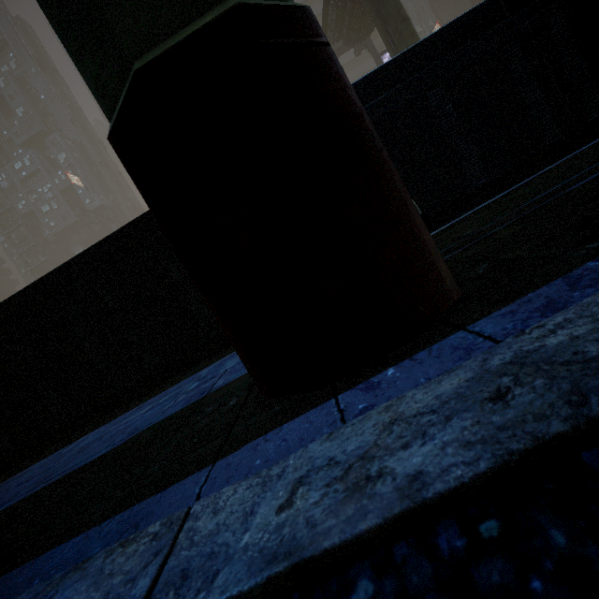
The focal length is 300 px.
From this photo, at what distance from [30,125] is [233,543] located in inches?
3250

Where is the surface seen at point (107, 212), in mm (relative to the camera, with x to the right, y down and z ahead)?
(-38030, -17118, 59219)

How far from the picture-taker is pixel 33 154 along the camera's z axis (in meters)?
55.5

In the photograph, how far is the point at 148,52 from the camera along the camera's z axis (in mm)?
892

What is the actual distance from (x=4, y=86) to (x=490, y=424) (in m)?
88.1

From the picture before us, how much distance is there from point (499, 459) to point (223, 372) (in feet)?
7.04

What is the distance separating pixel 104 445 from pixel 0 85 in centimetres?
8681

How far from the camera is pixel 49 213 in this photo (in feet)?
186

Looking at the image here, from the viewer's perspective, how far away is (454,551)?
0.37m

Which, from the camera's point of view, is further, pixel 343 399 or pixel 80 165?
pixel 80 165

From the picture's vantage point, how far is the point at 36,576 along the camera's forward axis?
0.85m

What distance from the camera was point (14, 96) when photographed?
55969mm

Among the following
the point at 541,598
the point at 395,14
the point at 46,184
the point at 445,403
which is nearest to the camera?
the point at 541,598

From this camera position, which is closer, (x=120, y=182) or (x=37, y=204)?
(x=37, y=204)

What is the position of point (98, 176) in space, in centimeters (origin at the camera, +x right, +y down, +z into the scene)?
(-3921, -2404, 5850)

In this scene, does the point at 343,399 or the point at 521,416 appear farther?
the point at 343,399

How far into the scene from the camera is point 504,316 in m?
0.80

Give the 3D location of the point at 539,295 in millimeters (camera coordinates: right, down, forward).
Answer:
(643, -11, 802)

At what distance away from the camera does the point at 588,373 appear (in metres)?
0.45

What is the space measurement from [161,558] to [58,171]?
245ft

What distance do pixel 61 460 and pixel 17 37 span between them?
8964 cm

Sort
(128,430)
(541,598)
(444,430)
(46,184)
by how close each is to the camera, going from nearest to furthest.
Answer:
(541,598)
(444,430)
(128,430)
(46,184)

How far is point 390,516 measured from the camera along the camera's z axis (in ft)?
1.36
